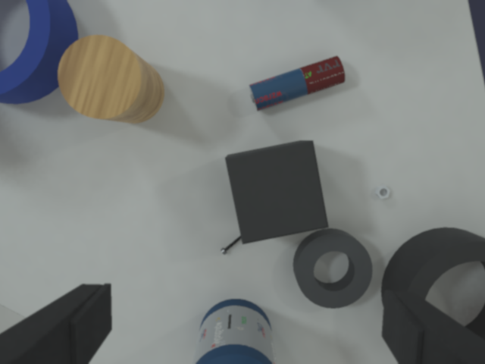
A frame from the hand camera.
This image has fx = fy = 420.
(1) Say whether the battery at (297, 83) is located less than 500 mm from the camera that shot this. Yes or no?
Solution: yes
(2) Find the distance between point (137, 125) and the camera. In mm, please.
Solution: 334 mm
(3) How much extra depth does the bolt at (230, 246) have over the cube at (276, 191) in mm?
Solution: 60 mm
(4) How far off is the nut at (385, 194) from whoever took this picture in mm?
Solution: 337 mm
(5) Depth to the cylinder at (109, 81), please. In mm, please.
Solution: 255 mm
